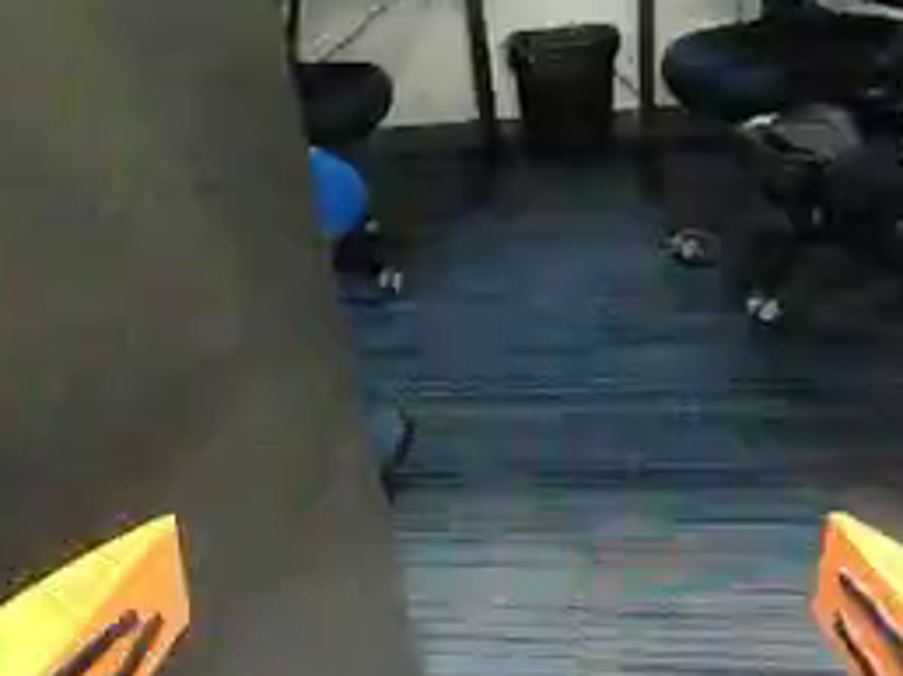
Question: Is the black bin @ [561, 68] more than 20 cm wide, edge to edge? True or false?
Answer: true

